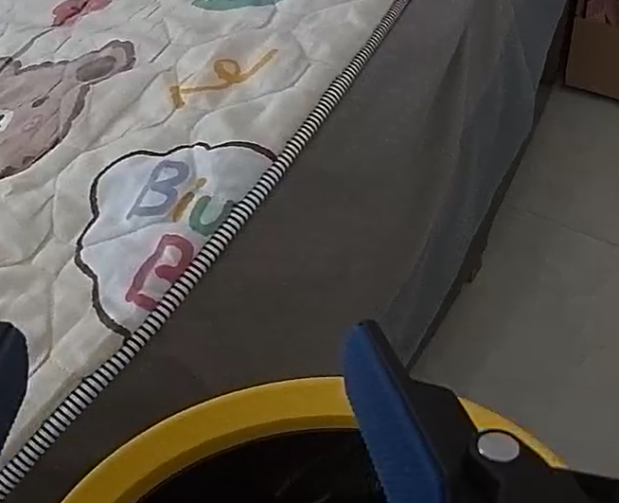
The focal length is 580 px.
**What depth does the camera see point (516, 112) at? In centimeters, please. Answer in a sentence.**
In camera coordinates, point (516, 112) has a depth of 71.5cm.

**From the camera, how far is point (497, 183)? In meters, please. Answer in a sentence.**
From the lens, point (497, 183) is about 0.730m away.

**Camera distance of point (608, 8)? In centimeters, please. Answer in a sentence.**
The estimated depth of point (608, 8) from the camera is 112.1cm.

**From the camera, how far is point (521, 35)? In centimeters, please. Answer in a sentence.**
Measured from the camera, point (521, 35) is 67.8cm away.

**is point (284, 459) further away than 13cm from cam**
yes

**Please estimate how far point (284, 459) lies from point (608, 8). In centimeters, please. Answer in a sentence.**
The straight-line distance between point (284, 459) and point (608, 8) is 125.7cm.

